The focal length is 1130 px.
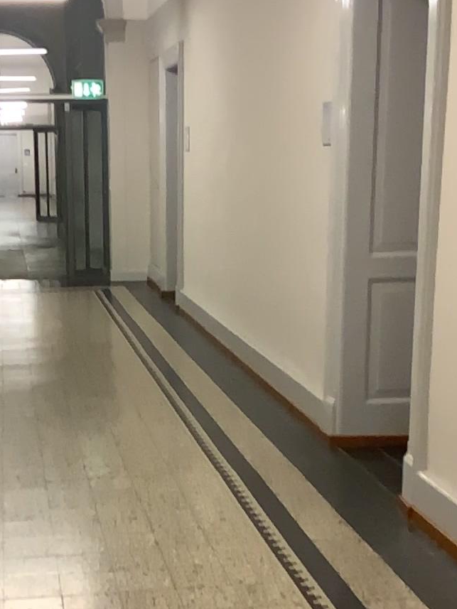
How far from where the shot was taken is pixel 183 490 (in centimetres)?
491

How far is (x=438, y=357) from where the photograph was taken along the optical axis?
452 centimetres

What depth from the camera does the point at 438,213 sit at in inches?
178

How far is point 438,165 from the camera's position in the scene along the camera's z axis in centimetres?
452

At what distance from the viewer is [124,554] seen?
4.17 m
